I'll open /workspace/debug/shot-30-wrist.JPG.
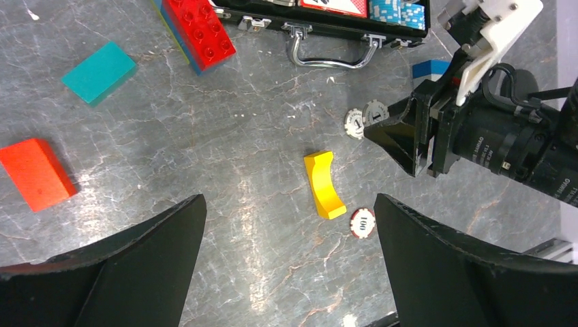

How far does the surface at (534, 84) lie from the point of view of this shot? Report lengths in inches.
21.8 inches
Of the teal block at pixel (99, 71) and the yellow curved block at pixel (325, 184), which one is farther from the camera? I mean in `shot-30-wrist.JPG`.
the yellow curved block
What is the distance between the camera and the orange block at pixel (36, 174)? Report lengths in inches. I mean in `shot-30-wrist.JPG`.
8.6 inches
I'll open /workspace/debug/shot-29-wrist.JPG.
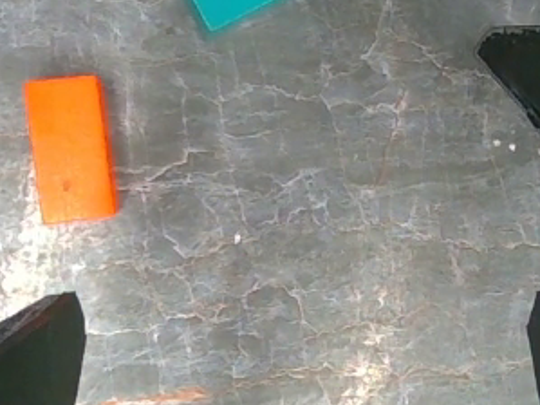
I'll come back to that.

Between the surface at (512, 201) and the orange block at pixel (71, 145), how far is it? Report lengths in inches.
7.1 inches
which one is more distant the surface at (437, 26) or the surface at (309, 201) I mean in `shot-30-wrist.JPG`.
the surface at (437, 26)
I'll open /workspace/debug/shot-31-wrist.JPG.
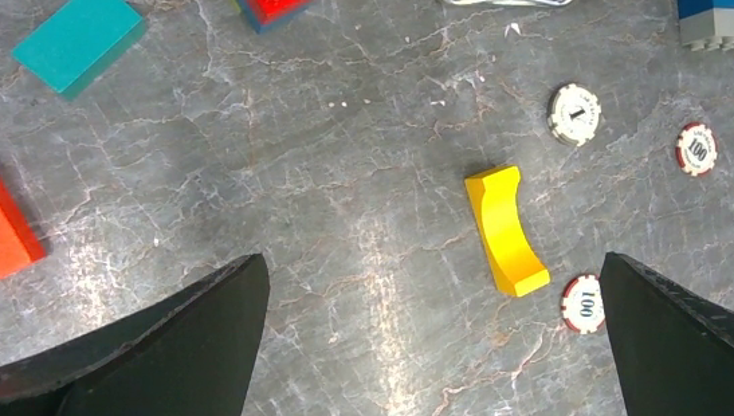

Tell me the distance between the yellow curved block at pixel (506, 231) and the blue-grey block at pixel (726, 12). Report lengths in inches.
8.8 inches
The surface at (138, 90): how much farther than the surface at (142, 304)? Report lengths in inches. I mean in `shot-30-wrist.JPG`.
7.2 inches
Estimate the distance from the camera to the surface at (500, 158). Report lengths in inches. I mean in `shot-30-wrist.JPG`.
8.7 inches
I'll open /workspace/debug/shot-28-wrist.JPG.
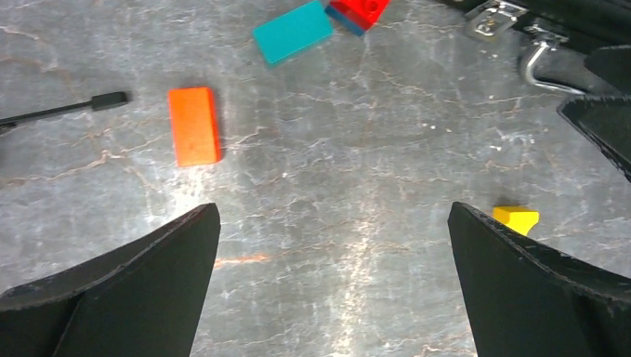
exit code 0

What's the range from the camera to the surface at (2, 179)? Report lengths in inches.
11.0 inches
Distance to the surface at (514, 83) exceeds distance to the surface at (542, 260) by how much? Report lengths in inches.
9.0 inches
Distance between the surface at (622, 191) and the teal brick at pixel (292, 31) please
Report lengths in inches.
12.6 inches
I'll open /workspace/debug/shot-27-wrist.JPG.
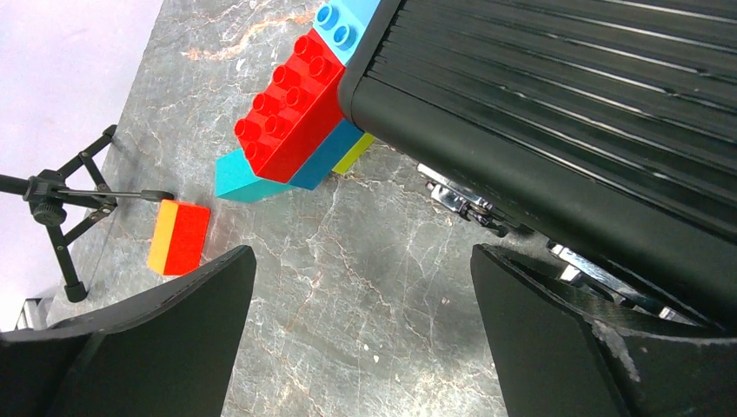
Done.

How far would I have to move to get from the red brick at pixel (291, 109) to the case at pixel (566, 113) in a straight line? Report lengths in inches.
4.6 inches
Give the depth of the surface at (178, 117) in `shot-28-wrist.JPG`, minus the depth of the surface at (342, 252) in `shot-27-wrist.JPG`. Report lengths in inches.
2.7 inches
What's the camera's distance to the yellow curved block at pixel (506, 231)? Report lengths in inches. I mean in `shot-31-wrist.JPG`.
13.9 inches
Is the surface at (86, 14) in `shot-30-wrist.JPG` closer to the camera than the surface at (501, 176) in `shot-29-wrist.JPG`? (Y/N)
Y
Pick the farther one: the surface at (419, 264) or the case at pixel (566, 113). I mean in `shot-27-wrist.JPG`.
the surface at (419, 264)
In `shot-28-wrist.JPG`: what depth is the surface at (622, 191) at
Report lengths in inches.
13.5 inches
